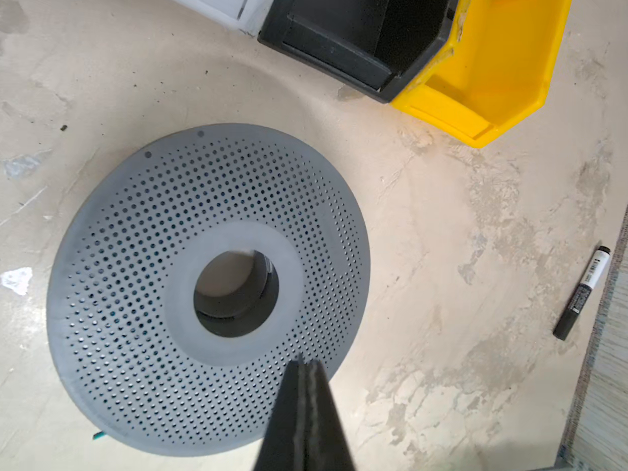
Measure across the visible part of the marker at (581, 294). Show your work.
Real size ≈ 14.6 cm
Opposite edges: (558, 338), (606, 247)
Size in the image = √((606 − 558)² + (338 − 247)²) = 103 px
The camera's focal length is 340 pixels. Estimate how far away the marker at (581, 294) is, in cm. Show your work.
Distance from the camera = focal length × real size / size in the image = 340 × 14.6 / 103 = 48.2 cm
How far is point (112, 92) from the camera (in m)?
0.23
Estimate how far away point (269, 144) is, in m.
0.21
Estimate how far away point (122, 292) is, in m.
0.19
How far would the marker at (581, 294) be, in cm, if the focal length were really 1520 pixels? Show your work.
Distance from the camera = focal length × real size / size in the image = 1520 × 14.6 / 103 = 215.5 cm
